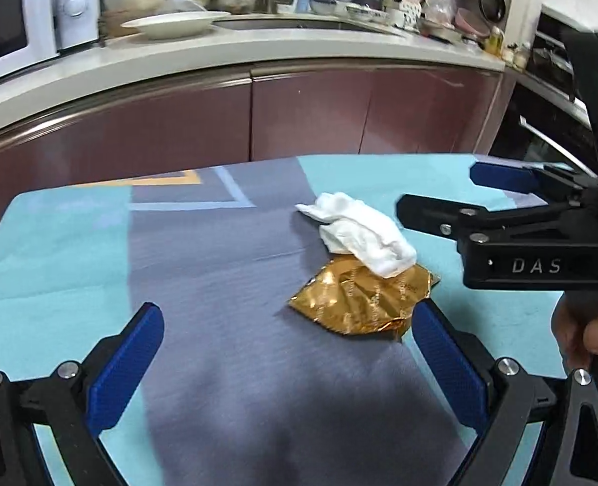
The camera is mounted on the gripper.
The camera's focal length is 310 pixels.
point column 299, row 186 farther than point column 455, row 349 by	20.7 cm
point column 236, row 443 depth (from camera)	13.8 cm
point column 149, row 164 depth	47.8 cm
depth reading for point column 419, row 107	86.8 cm
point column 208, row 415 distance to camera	14.6 cm
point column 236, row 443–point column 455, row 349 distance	12.4 cm
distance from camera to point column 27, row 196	23.5 cm
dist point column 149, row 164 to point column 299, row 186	33.2 cm
